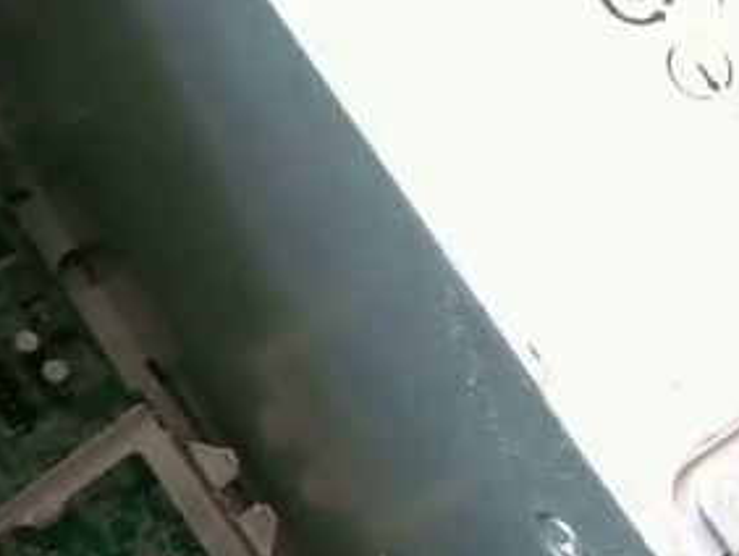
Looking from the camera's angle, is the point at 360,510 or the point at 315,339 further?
the point at 360,510

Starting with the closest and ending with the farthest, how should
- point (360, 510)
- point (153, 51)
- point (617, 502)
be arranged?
point (617, 502), point (153, 51), point (360, 510)

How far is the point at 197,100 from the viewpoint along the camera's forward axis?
111mm

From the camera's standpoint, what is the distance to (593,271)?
0.083 meters

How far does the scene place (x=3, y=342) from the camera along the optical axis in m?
0.208

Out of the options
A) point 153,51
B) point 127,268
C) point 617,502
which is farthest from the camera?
point 127,268

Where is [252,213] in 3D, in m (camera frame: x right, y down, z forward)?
(-0.013, -0.007, 0.115)

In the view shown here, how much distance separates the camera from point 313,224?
0.102 meters

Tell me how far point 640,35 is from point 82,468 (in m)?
0.130

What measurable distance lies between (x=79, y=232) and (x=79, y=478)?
2.26 inches

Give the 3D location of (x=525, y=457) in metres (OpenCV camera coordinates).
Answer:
(0.013, 0.015, 0.088)

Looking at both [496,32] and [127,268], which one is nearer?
[496,32]

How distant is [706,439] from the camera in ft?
0.265

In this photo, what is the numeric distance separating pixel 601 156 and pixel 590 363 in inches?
0.66

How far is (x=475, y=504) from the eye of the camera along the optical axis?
10.3 cm

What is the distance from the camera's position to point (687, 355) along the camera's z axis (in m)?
0.083

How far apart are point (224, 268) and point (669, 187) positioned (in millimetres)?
66

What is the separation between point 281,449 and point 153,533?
2.16 inches

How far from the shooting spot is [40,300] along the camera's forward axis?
212mm

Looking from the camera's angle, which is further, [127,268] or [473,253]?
[127,268]

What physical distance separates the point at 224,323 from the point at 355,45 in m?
0.075

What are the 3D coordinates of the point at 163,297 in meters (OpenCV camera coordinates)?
(-0.036, 0.003, 0.181)

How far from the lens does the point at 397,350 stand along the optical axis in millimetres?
100
